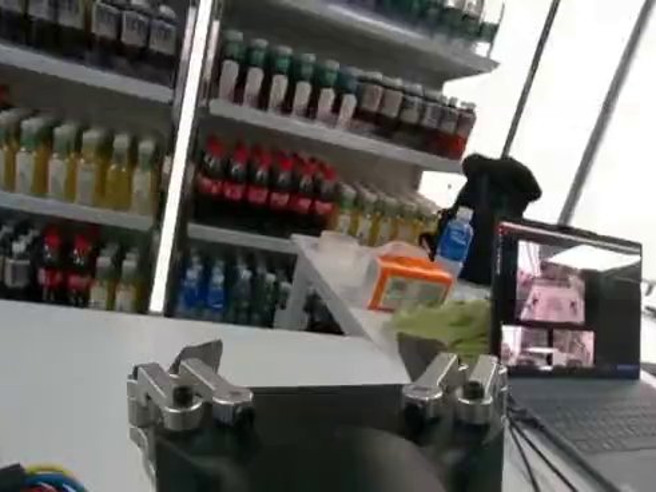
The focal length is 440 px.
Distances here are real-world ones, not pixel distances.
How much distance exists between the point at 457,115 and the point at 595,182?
1.642 meters

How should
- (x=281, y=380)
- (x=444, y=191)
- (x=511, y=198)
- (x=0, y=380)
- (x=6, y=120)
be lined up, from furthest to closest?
(x=444, y=191) → (x=511, y=198) → (x=6, y=120) → (x=281, y=380) → (x=0, y=380)

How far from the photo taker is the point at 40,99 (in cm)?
137.4

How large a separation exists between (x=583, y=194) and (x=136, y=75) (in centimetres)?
251.1

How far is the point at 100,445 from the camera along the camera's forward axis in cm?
34.6

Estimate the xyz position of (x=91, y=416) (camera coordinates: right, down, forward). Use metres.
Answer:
(-0.209, 0.150, 0.373)

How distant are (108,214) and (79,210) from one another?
7.5cm

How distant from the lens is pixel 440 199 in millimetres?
1829

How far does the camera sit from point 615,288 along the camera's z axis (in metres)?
0.773

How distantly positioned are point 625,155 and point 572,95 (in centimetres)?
62.4

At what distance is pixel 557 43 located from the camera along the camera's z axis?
2251 mm

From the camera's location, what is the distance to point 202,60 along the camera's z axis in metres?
1.069

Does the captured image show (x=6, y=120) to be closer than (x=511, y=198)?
Yes

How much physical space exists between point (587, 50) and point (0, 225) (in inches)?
106.26

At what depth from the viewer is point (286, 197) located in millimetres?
1365

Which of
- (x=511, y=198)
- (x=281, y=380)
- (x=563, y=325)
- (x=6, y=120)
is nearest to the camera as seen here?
(x=281, y=380)

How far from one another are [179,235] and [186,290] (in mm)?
202

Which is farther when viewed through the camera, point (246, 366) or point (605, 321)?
point (605, 321)

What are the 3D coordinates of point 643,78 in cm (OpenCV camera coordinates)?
(175.6, -93.5, 257.1)

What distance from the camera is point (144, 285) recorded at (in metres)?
1.280

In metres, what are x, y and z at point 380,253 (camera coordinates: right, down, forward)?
(0.100, 0.015, 0.876)

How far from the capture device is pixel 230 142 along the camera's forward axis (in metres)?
1.511

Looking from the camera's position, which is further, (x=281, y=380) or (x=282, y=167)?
(x=282, y=167)
